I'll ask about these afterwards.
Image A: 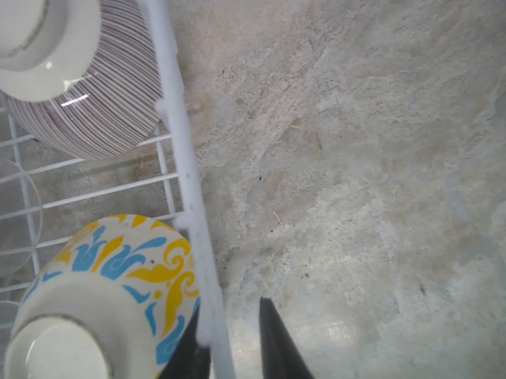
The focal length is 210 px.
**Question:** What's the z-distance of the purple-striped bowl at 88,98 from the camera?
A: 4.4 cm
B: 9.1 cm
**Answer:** B: 9.1 cm

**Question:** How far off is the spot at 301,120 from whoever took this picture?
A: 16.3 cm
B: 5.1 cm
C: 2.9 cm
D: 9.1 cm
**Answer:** A: 16.3 cm

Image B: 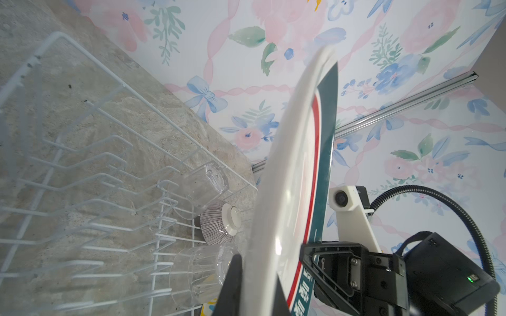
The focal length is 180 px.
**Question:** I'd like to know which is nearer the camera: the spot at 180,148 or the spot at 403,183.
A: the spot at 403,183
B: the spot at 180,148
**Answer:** B: the spot at 180,148

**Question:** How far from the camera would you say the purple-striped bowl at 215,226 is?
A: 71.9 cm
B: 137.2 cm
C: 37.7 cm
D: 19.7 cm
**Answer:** C: 37.7 cm

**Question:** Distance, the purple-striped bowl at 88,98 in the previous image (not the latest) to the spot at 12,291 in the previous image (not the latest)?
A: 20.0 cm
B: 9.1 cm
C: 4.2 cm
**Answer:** A: 20.0 cm

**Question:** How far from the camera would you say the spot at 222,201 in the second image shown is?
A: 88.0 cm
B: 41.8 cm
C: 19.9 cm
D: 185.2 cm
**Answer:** B: 41.8 cm

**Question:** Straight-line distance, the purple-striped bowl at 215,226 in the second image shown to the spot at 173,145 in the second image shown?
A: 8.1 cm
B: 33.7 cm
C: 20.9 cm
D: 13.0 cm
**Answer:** C: 20.9 cm

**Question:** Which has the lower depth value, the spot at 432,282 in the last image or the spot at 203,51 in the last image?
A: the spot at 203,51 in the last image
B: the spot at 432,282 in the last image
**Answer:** B: the spot at 432,282 in the last image

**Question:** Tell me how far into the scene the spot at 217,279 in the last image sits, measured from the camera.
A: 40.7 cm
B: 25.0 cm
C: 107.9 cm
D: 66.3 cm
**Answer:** B: 25.0 cm

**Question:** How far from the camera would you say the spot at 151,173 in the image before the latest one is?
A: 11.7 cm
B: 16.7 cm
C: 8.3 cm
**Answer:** B: 16.7 cm

